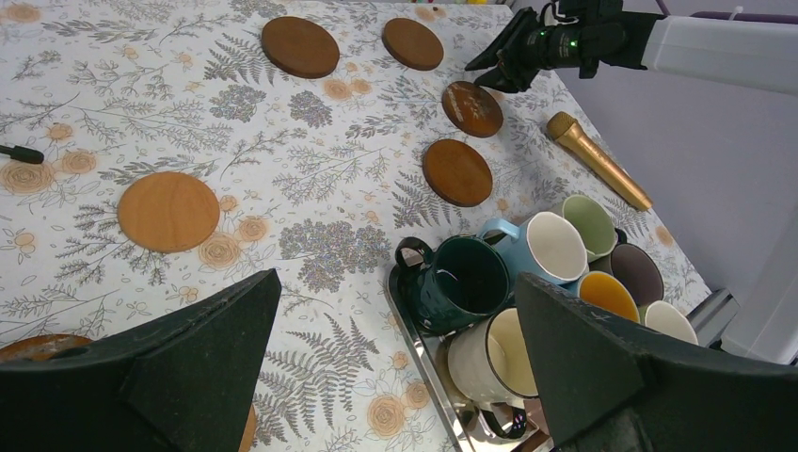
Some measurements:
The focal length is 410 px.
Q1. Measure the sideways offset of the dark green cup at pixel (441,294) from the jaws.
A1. right 42 millimetres

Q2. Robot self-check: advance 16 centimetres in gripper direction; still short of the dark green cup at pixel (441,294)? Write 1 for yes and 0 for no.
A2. 0

